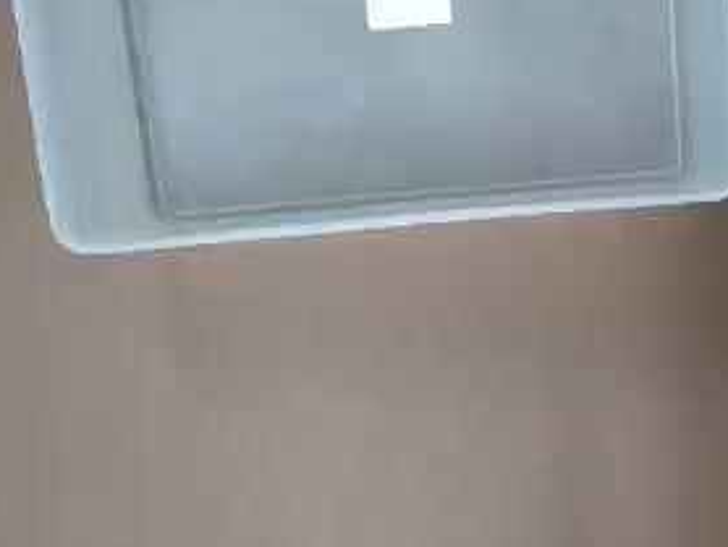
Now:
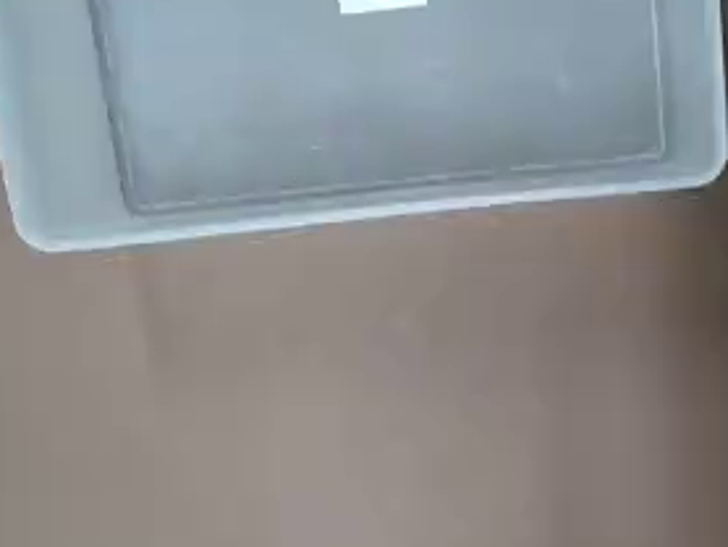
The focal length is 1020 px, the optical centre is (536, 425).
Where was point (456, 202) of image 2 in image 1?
[481, 213]
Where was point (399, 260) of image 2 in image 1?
[420, 268]
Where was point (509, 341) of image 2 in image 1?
[525, 350]
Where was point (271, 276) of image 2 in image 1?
[294, 281]
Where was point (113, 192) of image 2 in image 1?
[144, 197]
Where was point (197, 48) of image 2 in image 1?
[228, 59]
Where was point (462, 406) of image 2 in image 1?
[478, 413]
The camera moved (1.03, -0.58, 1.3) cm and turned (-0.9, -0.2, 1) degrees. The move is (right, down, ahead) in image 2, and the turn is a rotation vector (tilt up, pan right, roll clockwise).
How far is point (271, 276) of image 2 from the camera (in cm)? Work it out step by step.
In image 1: (294, 281)
Lens distortion: small
Without the rotation = (294, 281) rotated by (0.9, 0.2, -1) degrees = (295, 269)
Parallax in x = 295 - 271 = 24 px
Pixels from centre = 295 - 536 = -241 px
Depth = (focal length * move right - pixels from centre * move ahead) / parallax = (1020 * 1.03 - (-241) * 1.3) / 24 = (1050.6 - (-313.3)) / 24 = 1363.9 / 24 = 56.8 cm
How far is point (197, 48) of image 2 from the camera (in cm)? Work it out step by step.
In image 1: (228, 59)
Lens distortion: small
Without the rotation = (228, 59) rotated by (0.9, 0.2, -1) degrees = (224, 47)
Parallax in x = 224 - 197 = 27 px
Pixels from centre = 224 - 536 = -312 px
Depth = (focal length * move right - pixels from centre * move ahead) / parallax = (1020 * 1.03 - (-312) * 1.3) / 27 = (1050.6 - (-405.6)) / 27 = 1456.2 / 27 = 53.9 cm
